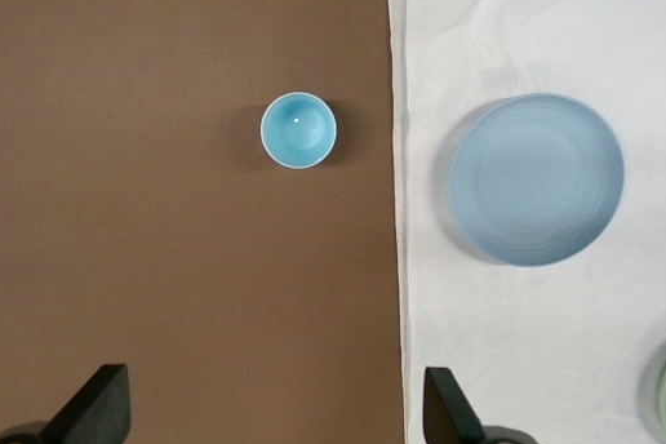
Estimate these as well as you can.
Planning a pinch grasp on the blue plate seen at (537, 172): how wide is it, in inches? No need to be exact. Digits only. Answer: 8
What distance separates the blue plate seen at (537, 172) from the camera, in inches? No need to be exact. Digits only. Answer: 23
